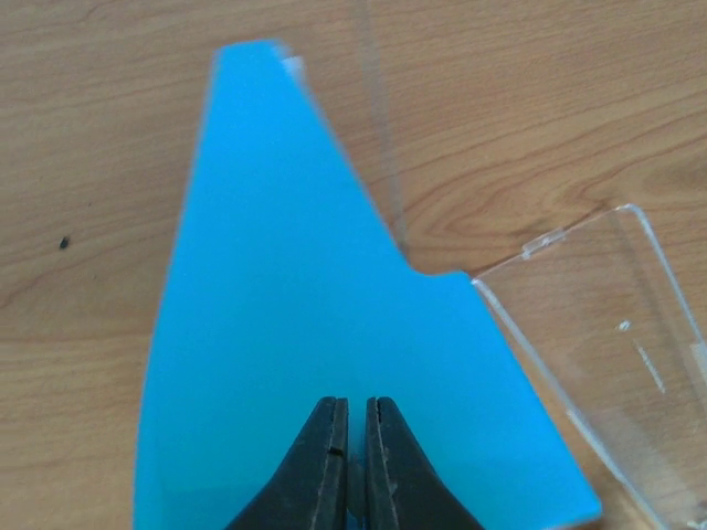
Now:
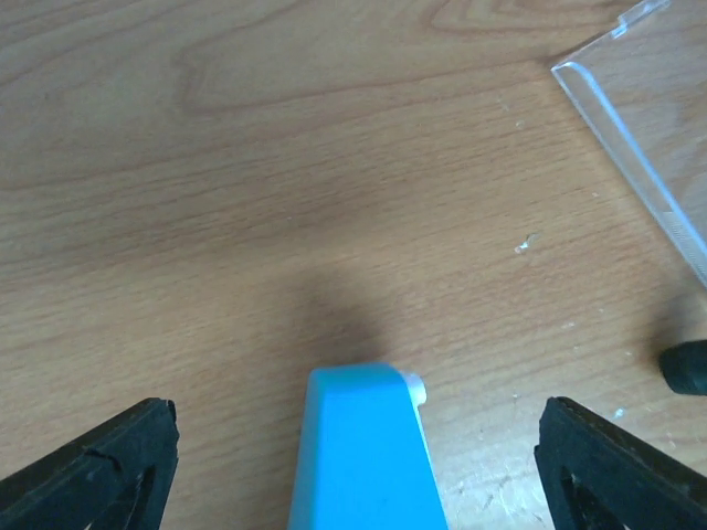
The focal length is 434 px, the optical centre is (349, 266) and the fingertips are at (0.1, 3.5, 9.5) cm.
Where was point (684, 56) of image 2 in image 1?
[586, 276]
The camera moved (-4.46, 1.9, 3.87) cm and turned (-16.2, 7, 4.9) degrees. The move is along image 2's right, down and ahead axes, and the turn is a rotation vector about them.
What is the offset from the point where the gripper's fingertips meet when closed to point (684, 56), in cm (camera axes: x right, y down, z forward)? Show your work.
Match in image 1: (586, 276)
Lens distortion: small
Corrected for the turn = (586, 276) rotated by (16.2, -7, -4.9) degrees = (523, 136)
Parallax in x = 523 - 684 = -161 px
Pixels from centre = 523 - 349 = 174 px
Depth = (focal length × move right - pixels from centre × move ahead) / parallax = (434 × (-4.46) - 174 × 3.87) / (-161) = (-1935.64 - 673.38) / (-161) = -2609.02 / (-161) = 16.2 cm
Right of the camera ≈ 12.7 cm
Down from the camera ≈ -7.9 cm
Offset = (right, down, depth) - fingertips = (12.7, -7.9, 16.2) - (0.1, 3.5, 9.5) = (12.6, -11.4, 6.7) cm
Is that point where the fingertips would close? no
